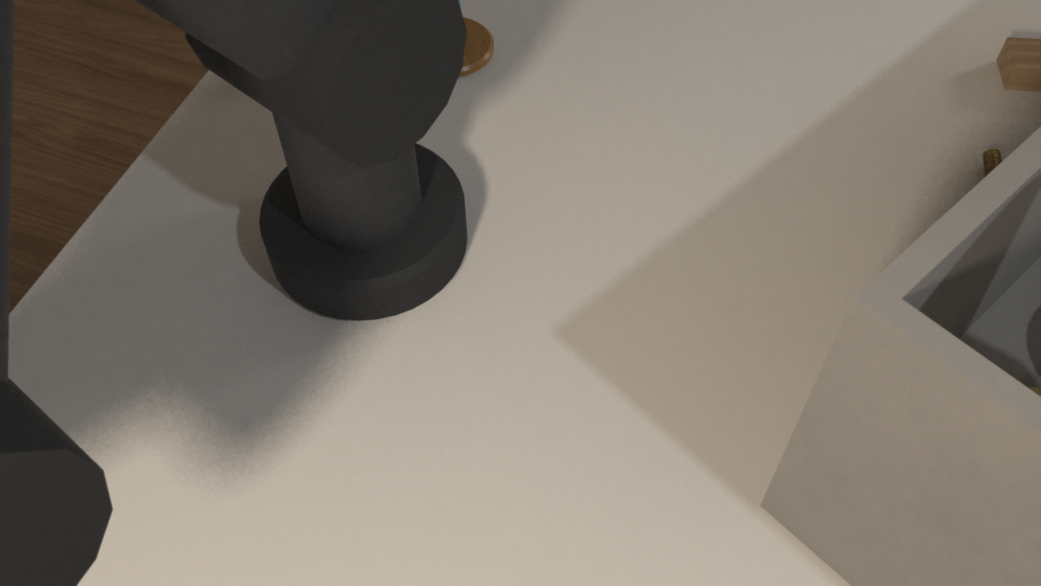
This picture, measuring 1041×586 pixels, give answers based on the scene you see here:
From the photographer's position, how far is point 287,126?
1.512 ft

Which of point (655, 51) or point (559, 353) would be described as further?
point (655, 51)

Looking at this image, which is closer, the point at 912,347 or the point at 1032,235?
the point at 912,347

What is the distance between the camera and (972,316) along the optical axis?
507 millimetres

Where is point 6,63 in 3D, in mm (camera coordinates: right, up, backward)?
(-139, 62, -268)

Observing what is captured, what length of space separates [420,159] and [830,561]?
0.30 metres

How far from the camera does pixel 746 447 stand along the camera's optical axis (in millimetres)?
494

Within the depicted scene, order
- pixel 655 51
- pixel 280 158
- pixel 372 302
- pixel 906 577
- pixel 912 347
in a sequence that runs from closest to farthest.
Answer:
1. pixel 912 347
2. pixel 906 577
3. pixel 372 302
4. pixel 280 158
5. pixel 655 51

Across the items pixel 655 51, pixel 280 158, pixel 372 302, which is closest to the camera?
pixel 372 302

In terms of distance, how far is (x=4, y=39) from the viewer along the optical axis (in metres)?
0.27

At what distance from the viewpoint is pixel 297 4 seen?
1.244 feet

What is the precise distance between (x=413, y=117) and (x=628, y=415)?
183mm

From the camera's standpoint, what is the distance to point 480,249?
569 millimetres

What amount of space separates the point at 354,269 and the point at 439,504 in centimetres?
12.9

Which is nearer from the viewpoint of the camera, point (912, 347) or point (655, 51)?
point (912, 347)

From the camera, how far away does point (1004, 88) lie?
64.1 cm

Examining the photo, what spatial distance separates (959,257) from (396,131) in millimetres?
241

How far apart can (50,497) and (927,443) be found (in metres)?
0.28

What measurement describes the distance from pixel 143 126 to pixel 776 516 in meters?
1.38

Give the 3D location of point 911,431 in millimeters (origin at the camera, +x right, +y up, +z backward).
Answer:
(140, -50, -356)

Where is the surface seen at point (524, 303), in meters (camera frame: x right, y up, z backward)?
(0.002, -0.006, -0.546)

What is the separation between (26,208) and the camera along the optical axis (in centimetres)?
148.6

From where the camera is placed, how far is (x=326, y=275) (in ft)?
1.69
